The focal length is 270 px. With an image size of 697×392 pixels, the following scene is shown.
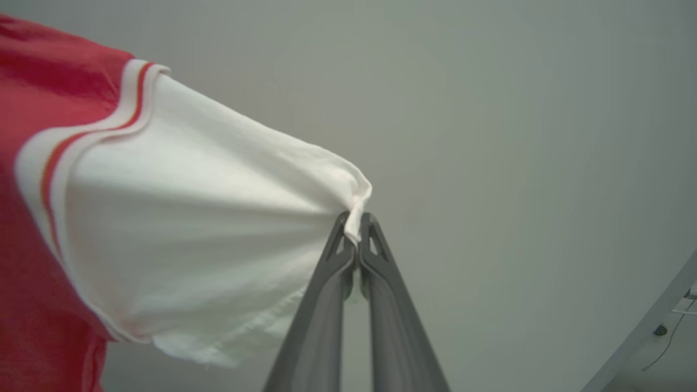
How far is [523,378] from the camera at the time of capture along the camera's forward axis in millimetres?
350

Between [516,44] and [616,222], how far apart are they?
8.31 inches

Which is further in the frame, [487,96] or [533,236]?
[533,236]

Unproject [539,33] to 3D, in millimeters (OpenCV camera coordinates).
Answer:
(177, -150, 237)

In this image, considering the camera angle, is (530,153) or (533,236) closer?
(530,153)

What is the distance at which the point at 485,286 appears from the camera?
304mm

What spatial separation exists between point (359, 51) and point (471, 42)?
10.4 centimetres

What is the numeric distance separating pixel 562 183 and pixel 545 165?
1.09 inches

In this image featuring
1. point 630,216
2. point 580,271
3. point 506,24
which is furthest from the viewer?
point 580,271

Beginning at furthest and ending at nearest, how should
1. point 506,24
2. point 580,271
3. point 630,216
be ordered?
point 580,271, point 630,216, point 506,24

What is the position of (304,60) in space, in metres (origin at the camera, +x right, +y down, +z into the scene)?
(-0.041, -0.129, 0.251)

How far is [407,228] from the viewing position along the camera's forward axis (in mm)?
287

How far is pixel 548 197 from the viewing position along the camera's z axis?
26.5cm

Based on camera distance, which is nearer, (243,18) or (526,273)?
(243,18)

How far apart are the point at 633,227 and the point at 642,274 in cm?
6.7

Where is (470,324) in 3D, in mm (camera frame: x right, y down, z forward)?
(150, 159, 324)

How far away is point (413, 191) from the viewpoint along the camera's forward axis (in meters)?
0.27

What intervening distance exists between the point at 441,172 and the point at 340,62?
144mm

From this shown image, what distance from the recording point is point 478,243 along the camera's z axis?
11.29 inches

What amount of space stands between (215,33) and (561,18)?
1.083 ft

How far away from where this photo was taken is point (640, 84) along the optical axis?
25.4 cm

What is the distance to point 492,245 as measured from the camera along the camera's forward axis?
0.29 meters

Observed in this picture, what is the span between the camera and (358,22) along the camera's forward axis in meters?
0.24
